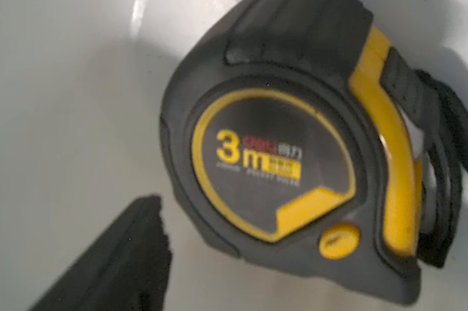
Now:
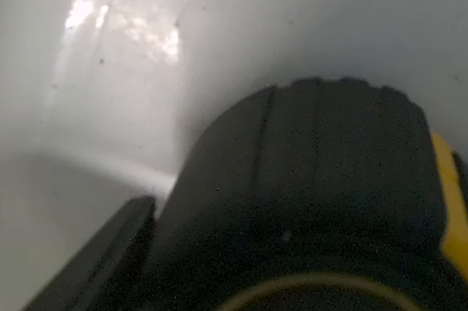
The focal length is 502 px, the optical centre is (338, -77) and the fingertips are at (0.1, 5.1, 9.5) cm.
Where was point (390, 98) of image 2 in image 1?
[345, 0]
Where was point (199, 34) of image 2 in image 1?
out of view
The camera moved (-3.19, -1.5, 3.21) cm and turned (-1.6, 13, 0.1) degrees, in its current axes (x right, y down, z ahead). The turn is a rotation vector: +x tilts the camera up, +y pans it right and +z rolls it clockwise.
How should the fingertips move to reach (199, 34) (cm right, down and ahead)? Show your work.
Same point in image 1: out of view, so can't triangulate
Estimated depth ≈ 9.8 cm
Right of the camera ≈ -2.7 cm
Down from the camera ≈ 2.0 cm
Offset = (right, down, depth) − fingertips = (-2.7, 2.0, 9.8) − (0.1, 5.1, 9.5) = (-2.8, -3.1, 0.3) cm
Between the fingers? no
